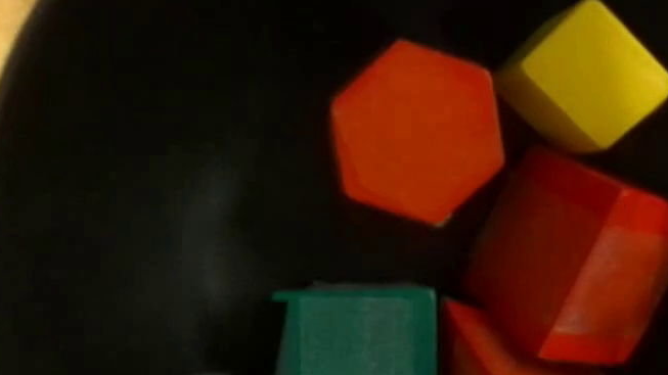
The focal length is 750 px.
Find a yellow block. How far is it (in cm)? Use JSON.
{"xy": [582, 81], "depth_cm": 16.0}
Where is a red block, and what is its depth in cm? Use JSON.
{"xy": [582, 244], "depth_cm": 15.4}
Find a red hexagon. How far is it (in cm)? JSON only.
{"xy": [414, 111], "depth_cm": 15.5}
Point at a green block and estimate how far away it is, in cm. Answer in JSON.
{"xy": [355, 370], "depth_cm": 16.5}
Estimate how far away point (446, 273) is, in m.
0.194
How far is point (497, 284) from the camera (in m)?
0.177
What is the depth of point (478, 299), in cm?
18.3
